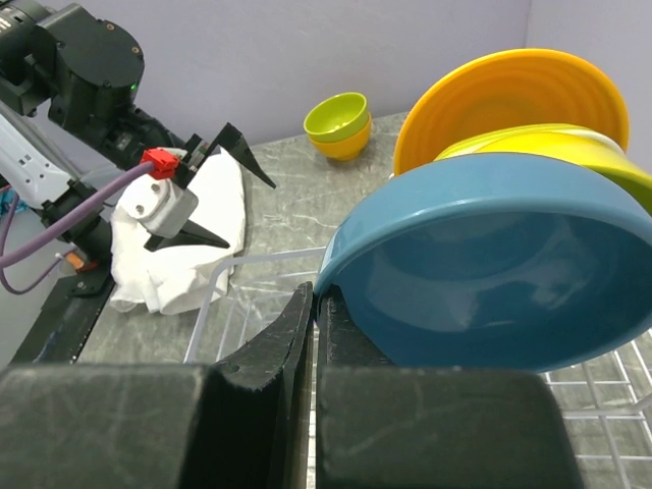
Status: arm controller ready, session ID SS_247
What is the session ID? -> SS_247
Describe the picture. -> A gripper holds a blue bowl above a white wire rack beside orange and yellow-green bowls, with another robot arm and a white cloth on a grey marbled surface.
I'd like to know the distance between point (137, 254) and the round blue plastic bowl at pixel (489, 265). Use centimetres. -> 61.0 cm
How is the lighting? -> The scene is brightly and fairly evenly lit.
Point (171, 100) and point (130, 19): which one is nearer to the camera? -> Point (130, 19)
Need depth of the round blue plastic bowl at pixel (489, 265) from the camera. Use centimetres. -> 17.6 cm
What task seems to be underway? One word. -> Stacking
